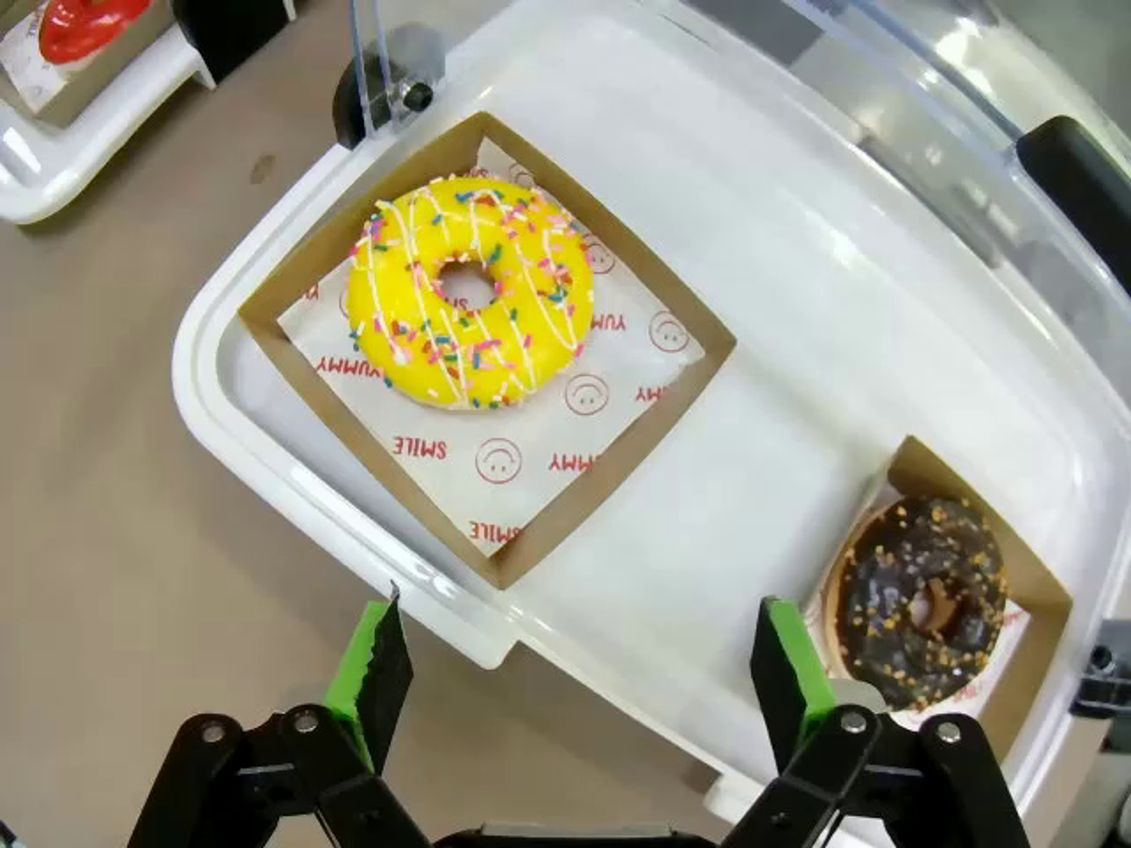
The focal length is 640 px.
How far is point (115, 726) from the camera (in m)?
0.211
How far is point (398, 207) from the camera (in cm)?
22.3
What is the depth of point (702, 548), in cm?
25.1
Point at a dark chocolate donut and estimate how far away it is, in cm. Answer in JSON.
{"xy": [928, 552], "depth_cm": 22.6}
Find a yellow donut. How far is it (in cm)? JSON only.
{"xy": [453, 357], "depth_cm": 21.6}
